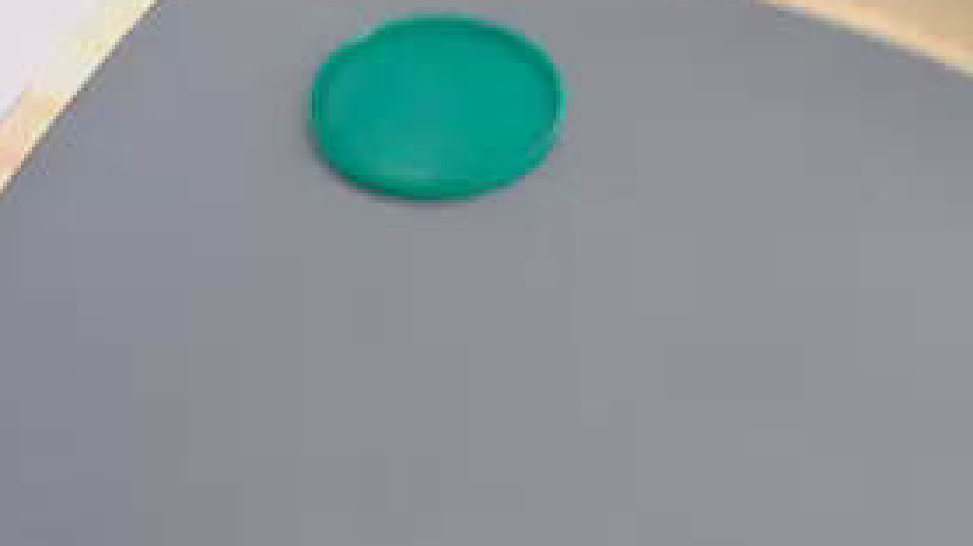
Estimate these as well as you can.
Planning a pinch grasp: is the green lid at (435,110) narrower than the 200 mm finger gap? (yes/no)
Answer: yes
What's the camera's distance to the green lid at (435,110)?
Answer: Close to 324 mm.
